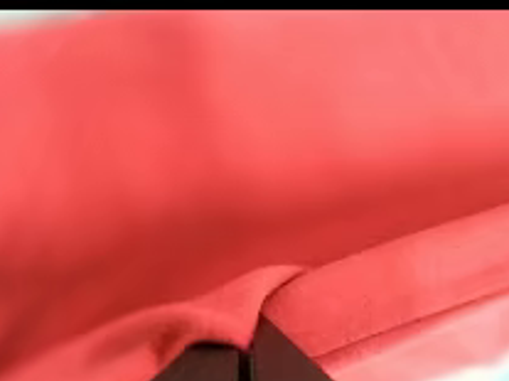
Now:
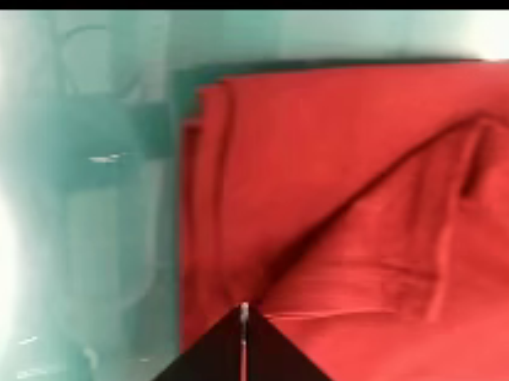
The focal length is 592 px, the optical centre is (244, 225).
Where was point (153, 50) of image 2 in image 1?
out of view
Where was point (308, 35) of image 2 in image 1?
out of view
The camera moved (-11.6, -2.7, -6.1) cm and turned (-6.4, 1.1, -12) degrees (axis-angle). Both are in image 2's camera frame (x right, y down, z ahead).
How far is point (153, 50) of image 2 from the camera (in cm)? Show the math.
Same point in image 1: out of view, so can't triangulate
Depth ≈ 22.3 cm
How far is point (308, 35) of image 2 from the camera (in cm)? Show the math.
Same point in image 1: out of view, so can't triangulate
Depth ≈ 23.8 cm
